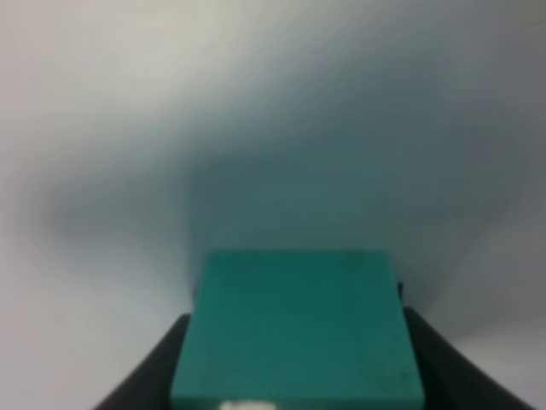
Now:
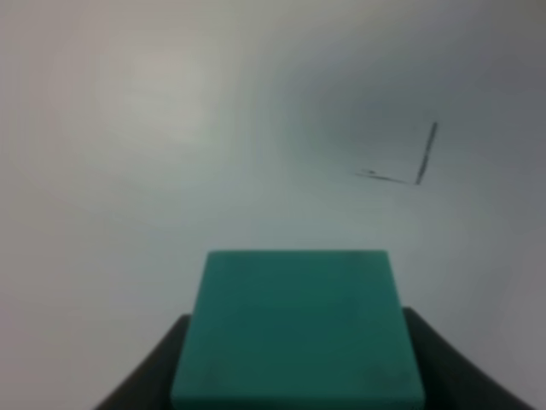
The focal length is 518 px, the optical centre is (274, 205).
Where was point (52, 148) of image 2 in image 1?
out of view
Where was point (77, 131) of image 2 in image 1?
out of view
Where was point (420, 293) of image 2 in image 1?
out of view
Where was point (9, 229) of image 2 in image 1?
out of view
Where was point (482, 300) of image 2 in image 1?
out of view
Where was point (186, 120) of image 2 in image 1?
out of view
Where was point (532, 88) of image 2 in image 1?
out of view
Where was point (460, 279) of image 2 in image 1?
out of view
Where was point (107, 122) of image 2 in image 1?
out of view
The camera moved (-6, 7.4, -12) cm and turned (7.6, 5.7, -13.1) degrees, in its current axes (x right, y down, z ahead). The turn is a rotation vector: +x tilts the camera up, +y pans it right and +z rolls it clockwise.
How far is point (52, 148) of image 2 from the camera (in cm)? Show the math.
Match in image 1: out of view, so can't triangulate
Estimated depth: about 24.9 cm
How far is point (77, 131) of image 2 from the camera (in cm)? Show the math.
Match in image 1: out of view, so can't triangulate
Estimated depth: about 24.6 cm
